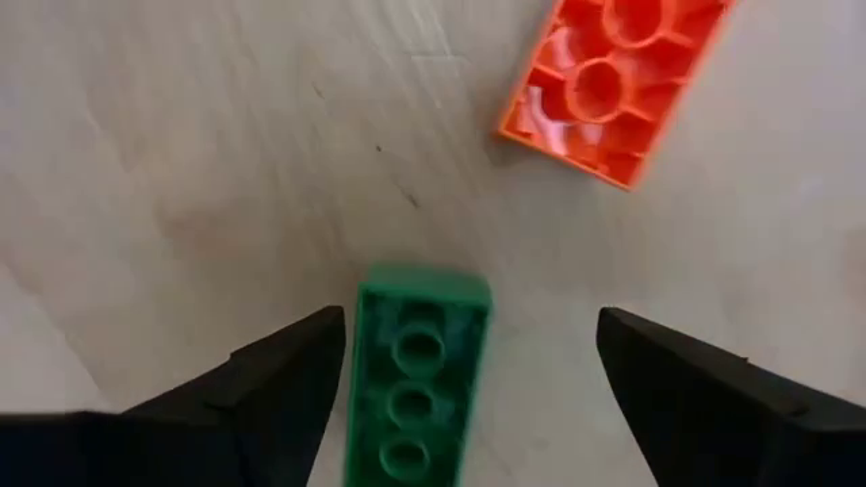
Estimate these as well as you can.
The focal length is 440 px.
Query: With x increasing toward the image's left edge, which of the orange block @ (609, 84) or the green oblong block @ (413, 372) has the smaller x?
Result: the orange block
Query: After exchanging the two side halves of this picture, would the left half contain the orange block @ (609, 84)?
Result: yes
